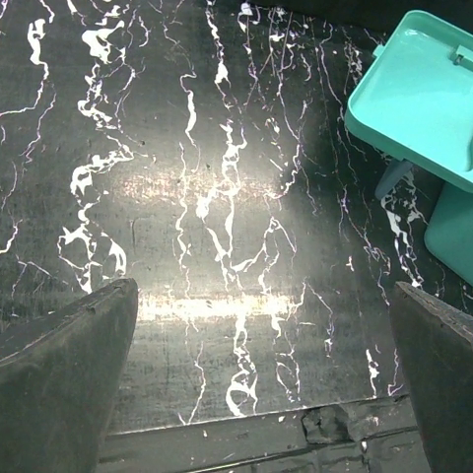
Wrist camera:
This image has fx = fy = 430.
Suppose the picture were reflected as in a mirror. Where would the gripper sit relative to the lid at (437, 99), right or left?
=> right
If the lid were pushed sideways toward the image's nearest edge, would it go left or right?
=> right
